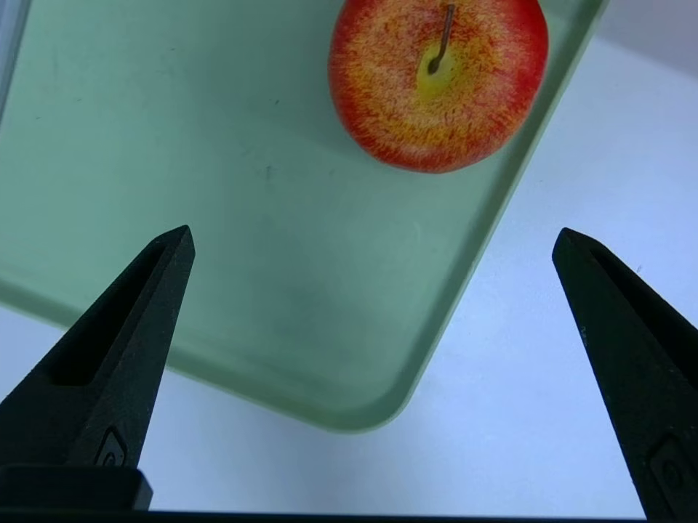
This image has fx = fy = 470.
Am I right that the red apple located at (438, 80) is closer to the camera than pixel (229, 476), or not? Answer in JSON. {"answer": true}
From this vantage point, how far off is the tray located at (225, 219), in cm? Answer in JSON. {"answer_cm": 23}
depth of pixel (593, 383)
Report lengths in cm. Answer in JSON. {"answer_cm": 25}
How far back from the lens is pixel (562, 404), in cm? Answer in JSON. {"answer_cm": 25}
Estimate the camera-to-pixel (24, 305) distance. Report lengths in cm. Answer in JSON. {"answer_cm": 24}
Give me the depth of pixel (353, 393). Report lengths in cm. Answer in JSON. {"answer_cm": 25}
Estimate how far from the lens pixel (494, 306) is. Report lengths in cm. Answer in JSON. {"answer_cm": 24}
